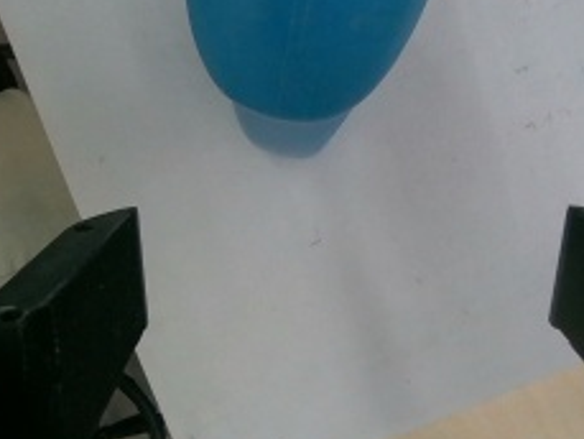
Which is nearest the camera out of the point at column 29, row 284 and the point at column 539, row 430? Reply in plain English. The point at column 29, row 284 is nearer the lens.
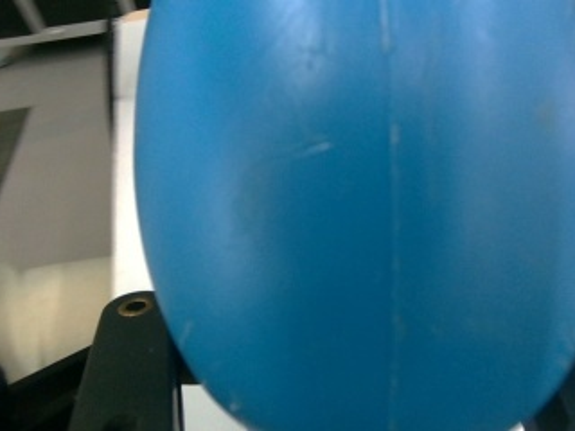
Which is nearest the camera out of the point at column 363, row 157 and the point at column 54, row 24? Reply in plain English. The point at column 363, row 157 is nearer the lens.
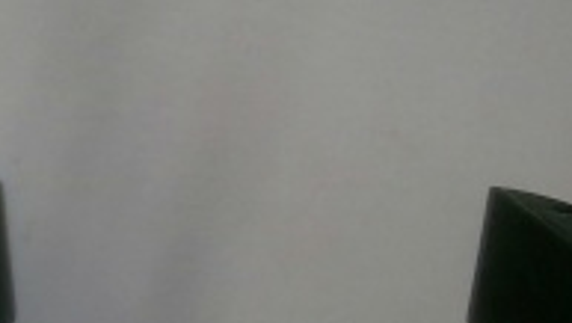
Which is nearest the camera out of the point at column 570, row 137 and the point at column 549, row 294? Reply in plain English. The point at column 549, row 294 is nearer the lens.
